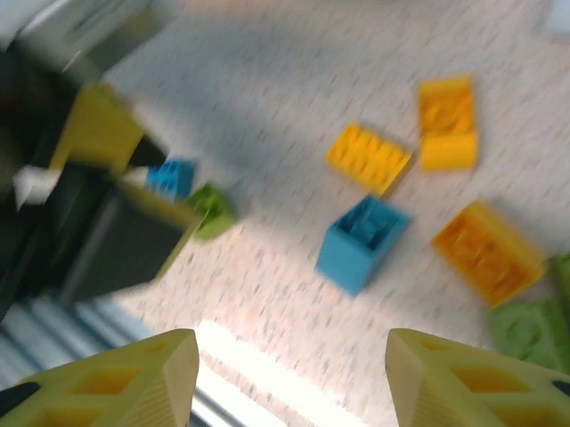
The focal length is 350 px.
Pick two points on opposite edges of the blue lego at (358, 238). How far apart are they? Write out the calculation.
Physical size: about 6.0 cm
Edges: (331, 280), (384, 202)
Size in pixels = sqrt((384 - 331)^2 + (280 - 202)^2) = 94 px
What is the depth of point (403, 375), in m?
0.082
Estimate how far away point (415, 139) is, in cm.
23.3
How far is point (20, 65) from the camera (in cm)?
12.9
